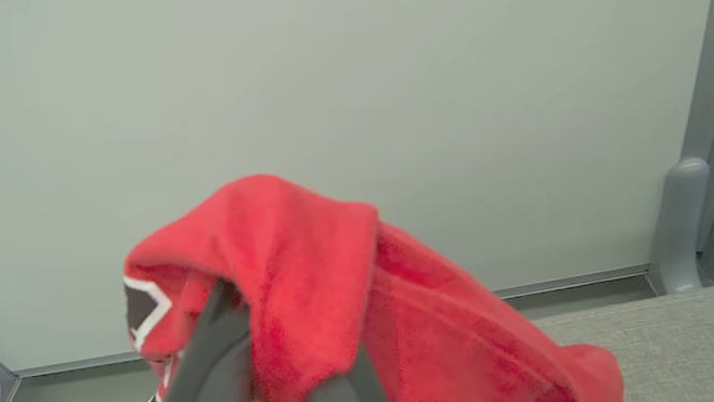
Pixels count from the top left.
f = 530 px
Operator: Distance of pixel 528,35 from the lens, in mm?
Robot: ~478 mm.
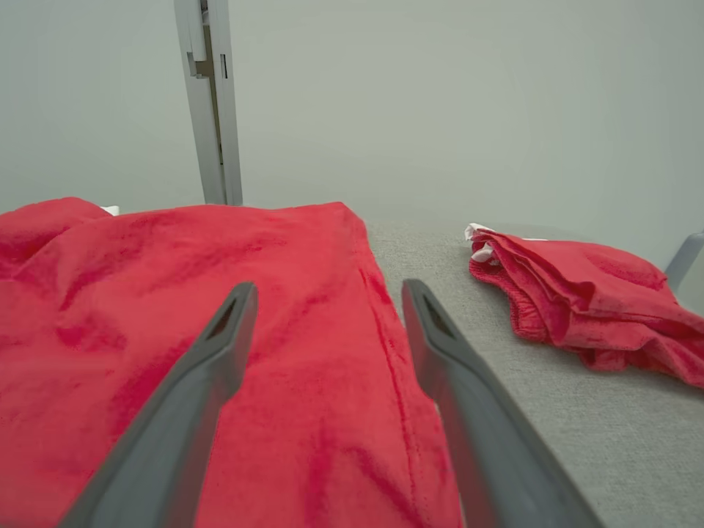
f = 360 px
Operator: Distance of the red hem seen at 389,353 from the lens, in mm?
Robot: ~217 mm.
